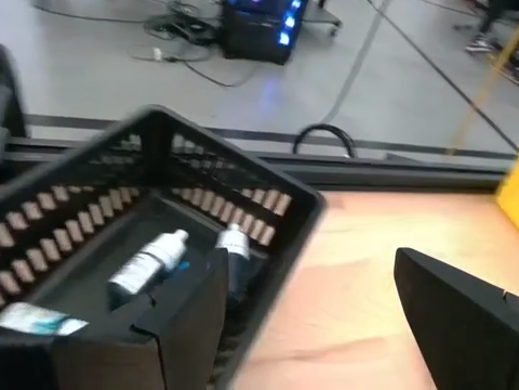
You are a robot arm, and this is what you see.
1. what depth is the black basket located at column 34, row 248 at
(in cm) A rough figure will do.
About 15cm from the camera.
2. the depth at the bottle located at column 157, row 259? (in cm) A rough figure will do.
Maybe 18cm.
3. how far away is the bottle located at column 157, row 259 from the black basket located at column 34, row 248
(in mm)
About 53mm, straight-line.
